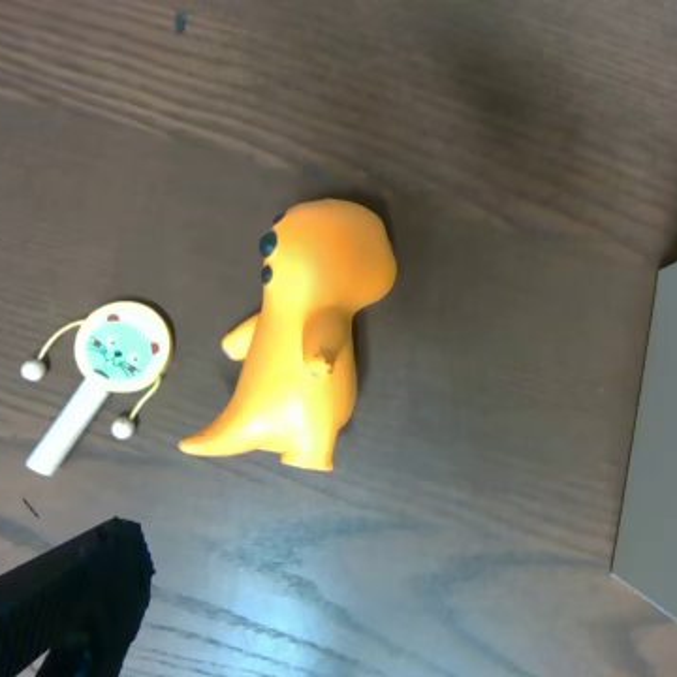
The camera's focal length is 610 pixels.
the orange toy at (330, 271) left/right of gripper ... Left
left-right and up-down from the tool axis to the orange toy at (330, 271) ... Left by 48 millimeters / down by 29 millimeters
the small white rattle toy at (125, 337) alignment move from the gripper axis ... Left by 168 millimeters / down by 75 millimeters
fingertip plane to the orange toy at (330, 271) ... 211 millimeters
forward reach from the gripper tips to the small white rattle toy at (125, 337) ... 231 millimeters
